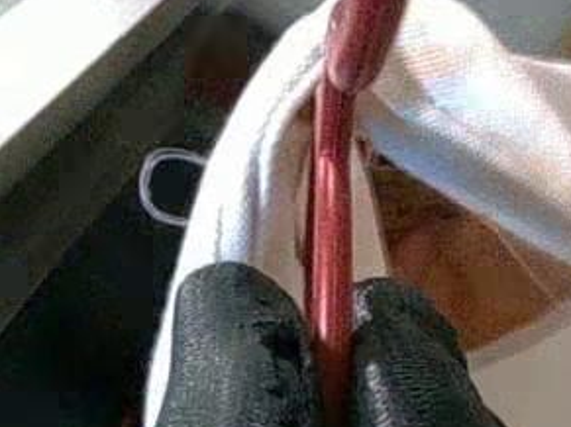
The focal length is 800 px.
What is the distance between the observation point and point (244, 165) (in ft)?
0.361

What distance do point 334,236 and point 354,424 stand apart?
26 millimetres

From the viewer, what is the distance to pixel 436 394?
0.070m

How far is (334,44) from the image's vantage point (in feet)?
0.304

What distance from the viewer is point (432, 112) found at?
11.4 cm

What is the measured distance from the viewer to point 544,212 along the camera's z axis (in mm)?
119

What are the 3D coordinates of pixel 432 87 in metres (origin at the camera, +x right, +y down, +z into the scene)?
(0.021, -0.018, 0.115)

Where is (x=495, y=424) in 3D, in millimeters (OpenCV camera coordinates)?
(19, 20, 75)

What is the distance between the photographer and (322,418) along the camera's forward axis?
71mm

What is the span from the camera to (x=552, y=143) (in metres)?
0.119

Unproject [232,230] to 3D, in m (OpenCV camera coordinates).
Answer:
(-0.007, 0.002, 0.108)

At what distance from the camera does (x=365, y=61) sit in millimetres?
92

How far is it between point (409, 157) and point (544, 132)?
0.067 feet

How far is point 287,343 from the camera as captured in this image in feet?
0.241
